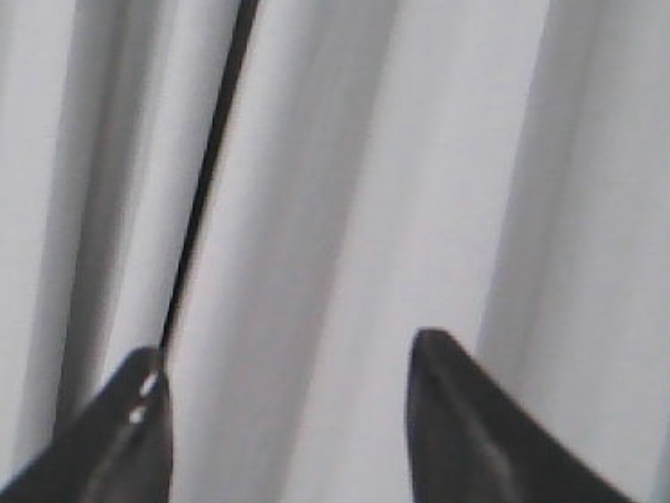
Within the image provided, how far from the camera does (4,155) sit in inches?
23.91

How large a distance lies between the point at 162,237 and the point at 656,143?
37.0cm

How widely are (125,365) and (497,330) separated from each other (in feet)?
1.972

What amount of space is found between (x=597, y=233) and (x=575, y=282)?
0.041 meters

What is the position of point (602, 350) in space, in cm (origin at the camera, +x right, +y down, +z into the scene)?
(20.4, 7.4, 71.0)

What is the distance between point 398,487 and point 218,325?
18.9 centimetres

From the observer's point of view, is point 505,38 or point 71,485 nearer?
point 71,485

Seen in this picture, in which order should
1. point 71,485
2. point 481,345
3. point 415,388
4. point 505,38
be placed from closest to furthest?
point 71,485 < point 415,388 < point 505,38 < point 481,345

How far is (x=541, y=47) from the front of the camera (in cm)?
62.1

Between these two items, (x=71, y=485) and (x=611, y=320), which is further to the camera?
(x=611, y=320)

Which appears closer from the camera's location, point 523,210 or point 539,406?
point 523,210

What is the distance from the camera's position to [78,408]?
67.9 cm

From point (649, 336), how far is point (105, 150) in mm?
430

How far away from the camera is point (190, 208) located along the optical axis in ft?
2.079

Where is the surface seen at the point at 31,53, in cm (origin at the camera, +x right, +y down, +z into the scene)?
(-20.7, -13.5, 58.7)

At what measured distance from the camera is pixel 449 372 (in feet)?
0.333

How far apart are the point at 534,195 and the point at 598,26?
0.135 meters

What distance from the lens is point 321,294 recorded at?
693mm

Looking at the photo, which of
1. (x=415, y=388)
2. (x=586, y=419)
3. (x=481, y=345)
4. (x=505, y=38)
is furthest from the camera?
(x=586, y=419)

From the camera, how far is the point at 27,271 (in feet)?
2.028

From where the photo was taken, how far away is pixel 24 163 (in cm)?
60.4

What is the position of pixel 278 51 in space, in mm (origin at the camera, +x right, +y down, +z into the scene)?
(-39, -138, 604)

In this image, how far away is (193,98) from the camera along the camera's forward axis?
609mm
